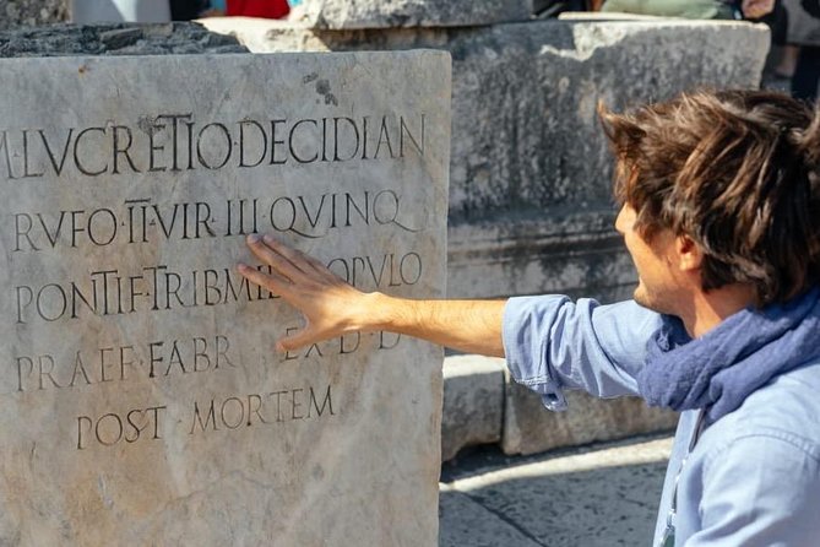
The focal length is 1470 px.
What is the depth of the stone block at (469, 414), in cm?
418.4
